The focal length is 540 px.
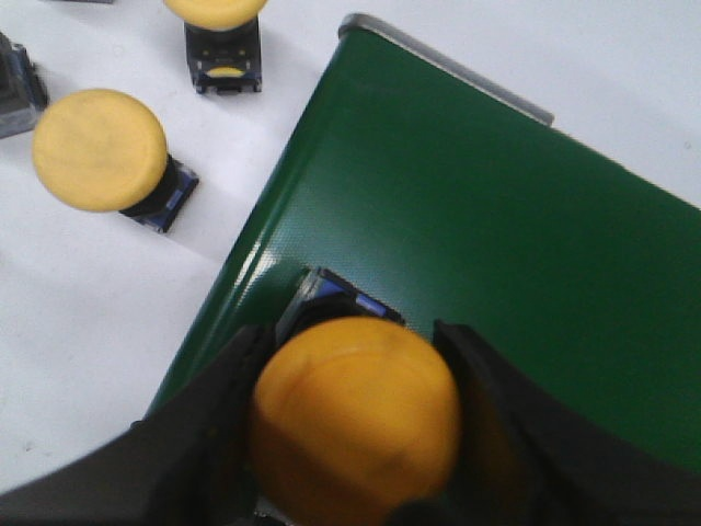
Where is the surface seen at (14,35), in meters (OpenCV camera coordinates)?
(-0.143, -0.086, 0.230)

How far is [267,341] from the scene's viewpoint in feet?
0.388

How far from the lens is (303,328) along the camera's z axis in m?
0.141

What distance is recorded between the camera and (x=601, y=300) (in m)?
0.189

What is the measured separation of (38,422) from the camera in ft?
0.719

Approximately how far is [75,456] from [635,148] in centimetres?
29.5

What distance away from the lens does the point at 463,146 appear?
18.6 centimetres

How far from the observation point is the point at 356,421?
9.2cm

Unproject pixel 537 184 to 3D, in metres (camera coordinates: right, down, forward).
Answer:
(0.065, -0.019, 0.189)

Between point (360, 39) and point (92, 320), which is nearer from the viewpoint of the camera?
point (360, 39)

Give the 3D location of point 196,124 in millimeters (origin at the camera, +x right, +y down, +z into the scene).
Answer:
(-69, -51, 240)

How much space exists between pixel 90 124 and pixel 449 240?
118mm

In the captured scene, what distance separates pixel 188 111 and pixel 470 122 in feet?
0.414

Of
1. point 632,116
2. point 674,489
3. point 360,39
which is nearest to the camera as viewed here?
point 674,489

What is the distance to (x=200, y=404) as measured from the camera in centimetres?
8.5

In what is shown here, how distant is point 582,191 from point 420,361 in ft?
0.400

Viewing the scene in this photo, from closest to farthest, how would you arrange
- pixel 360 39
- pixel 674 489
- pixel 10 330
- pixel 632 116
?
pixel 674 489
pixel 360 39
pixel 10 330
pixel 632 116

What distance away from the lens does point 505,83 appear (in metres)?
0.267

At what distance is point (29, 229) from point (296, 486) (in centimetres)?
18.7

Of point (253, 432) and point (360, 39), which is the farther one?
point (360, 39)

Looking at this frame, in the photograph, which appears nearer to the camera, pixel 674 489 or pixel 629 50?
pixel 674 489

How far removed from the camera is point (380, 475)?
0.091 metres

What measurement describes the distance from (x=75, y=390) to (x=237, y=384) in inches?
6.38
